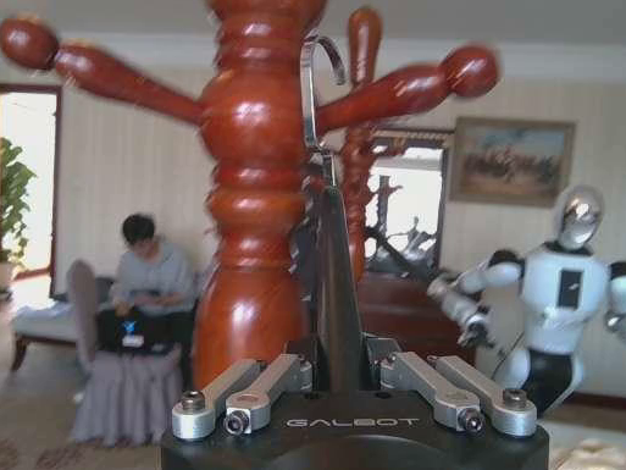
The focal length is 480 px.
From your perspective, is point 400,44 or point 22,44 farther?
point 400,44

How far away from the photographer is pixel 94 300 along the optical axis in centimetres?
259.1

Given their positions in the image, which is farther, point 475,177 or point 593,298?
point 475,177

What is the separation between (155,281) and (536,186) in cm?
267.3

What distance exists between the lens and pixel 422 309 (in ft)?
10.25

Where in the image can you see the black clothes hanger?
(333,258)

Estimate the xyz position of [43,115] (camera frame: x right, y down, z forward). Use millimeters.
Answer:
(-2268, -1006, 4026)

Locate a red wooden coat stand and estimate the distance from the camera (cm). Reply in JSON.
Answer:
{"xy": [251, 184], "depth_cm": 31.6}

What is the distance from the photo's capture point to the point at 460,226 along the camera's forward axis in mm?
3519

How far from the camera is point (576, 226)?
1651mm

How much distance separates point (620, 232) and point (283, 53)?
375.4 centimetres

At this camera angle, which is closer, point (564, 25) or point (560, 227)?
point (560, 227)

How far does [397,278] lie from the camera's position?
10.262ft

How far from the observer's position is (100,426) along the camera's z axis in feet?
7.92

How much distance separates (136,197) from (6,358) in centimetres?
150.2

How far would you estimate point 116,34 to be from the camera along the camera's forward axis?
12.377 ft

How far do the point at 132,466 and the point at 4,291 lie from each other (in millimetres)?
3300

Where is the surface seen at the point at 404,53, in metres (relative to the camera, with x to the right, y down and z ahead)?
(0.662, -1.313, 3.479)

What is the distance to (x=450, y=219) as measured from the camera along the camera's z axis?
11.569 feet
